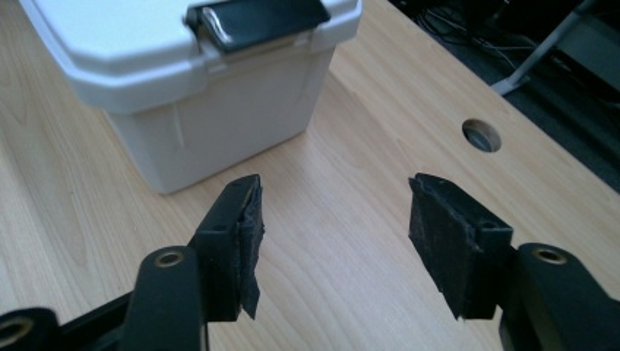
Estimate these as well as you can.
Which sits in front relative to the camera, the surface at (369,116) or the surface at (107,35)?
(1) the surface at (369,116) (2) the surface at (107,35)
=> 2
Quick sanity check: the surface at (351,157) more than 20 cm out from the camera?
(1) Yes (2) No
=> 1
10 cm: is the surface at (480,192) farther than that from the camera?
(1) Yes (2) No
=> 1
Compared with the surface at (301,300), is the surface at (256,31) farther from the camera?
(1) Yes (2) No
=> 2
